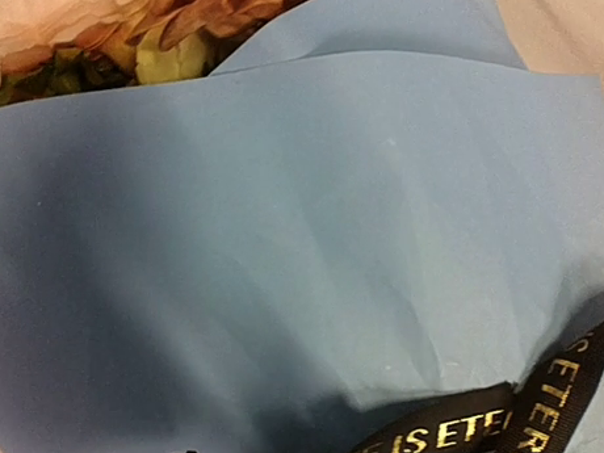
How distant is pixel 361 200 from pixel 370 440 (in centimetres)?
6.8

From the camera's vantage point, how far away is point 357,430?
0.118 meters

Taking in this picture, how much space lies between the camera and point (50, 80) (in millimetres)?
115

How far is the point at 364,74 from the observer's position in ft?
0.400

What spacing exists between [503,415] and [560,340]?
0.113ft

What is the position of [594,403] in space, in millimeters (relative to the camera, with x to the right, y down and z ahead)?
(114, 67, 138)

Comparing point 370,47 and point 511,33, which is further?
point 511,33

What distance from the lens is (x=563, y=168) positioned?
14.6 cm

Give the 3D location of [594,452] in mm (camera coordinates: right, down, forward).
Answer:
(115, 87, 133)

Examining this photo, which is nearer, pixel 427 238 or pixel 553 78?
pixel 427 238

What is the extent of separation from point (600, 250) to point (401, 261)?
0.091 metres

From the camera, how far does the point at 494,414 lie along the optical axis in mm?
126

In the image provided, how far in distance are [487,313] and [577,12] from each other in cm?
21.6

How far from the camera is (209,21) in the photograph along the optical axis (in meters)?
0.106

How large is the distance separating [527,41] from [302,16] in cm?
15.8

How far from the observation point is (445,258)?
0.126 metres

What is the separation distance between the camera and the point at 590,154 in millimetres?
150

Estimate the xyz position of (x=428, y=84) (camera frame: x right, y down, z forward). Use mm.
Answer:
(39, -44, 129)

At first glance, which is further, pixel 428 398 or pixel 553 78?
pixel 553 78

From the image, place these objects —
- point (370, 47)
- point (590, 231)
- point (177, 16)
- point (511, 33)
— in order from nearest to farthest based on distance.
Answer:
point (177, 16) < point (370, 47) < point (590, 231) < point (511, 33)

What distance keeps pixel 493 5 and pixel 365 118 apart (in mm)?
109

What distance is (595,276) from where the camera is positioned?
144 mm

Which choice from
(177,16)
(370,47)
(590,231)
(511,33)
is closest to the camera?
(177,16)
